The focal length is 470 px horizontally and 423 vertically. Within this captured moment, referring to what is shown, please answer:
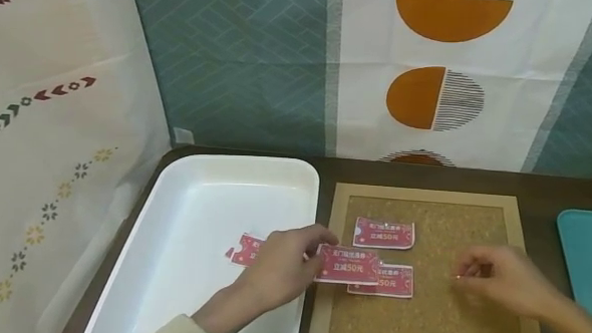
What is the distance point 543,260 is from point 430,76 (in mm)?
344

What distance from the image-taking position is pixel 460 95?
68.9 cm

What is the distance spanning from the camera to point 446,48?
0.63 m

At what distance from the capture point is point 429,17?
591 millimetres

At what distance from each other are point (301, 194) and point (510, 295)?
330 mm

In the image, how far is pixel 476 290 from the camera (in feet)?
1.94

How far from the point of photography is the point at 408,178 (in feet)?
2.84

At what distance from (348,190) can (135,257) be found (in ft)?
1.06

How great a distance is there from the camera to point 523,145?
74.5 centimetres

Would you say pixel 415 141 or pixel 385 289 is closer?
pixel 385 289

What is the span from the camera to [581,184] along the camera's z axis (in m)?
0.78

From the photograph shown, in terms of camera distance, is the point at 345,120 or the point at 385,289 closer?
the point at 385,289

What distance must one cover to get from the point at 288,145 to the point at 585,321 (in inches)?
21.30

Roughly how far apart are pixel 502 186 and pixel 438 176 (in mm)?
117

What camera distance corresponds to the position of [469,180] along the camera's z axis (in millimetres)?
824

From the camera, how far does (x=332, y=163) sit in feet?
2.97

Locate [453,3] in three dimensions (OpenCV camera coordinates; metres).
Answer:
(0.203, -0.233, 0.569)

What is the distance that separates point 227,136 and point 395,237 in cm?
36.0

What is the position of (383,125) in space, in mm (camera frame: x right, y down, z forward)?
(143, -73, 772)

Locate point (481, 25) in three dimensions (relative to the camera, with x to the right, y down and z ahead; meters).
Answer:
(0.246, -0.207, 0.585)
